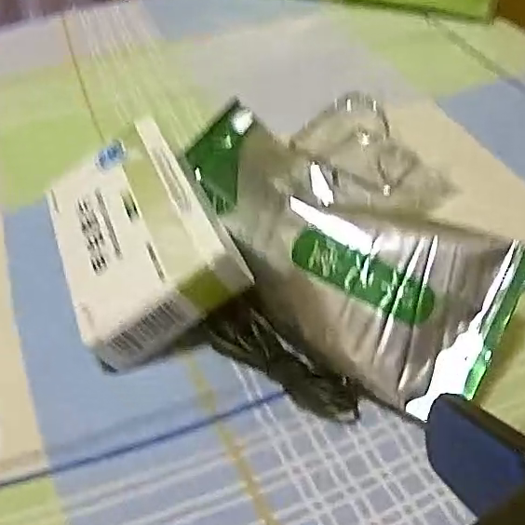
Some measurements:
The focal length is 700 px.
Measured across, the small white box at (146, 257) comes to 7 cm.
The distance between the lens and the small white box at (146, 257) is 29 cm.
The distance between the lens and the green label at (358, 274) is 27 cm.
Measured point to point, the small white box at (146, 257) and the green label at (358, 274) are 9 cm apart.
